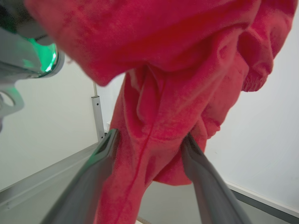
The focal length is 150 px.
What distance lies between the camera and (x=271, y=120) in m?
0.508

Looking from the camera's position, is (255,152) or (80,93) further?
(80,93)

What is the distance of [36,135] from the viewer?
571 mm

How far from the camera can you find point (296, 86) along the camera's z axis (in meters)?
0.445

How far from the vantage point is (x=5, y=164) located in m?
0.473

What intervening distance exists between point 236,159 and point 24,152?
32.58 inches

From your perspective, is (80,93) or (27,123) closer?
(27,123)

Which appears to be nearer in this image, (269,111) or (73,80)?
(269,111)

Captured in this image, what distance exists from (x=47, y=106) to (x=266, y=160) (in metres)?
0.875

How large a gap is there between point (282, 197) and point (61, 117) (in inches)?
38.28

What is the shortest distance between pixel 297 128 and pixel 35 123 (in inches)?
36.14

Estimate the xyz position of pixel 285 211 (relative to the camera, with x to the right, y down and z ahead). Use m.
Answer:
(0.530, 0.386, 0.527)

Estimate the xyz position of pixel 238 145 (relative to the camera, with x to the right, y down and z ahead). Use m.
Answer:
(0.363, 0.136, 0.601)

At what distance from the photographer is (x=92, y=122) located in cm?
87.5

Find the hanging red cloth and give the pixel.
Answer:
(170, 62)

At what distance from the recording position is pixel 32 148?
0.549m

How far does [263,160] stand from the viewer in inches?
21.71

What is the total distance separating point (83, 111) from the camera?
80.3cm
